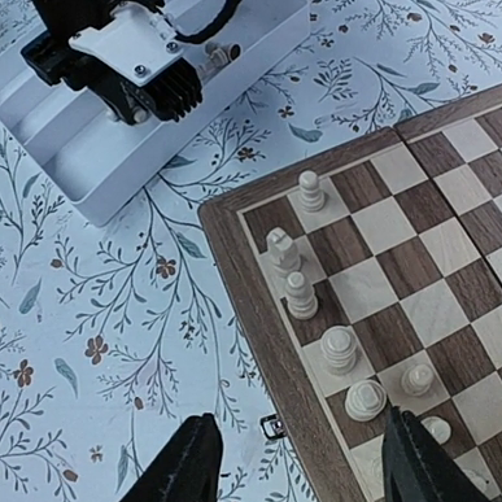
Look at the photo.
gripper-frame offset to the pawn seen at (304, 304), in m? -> Move 0.006 m to the right, 0.060 m down and 0.127 m forward.
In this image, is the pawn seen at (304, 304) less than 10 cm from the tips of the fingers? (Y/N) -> N
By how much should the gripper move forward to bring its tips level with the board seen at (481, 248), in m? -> Still 0.150 m.
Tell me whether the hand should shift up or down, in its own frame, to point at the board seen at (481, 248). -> It's down in the gripper's frame.
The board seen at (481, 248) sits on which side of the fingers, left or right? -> Right for the board seen at (481, 248).
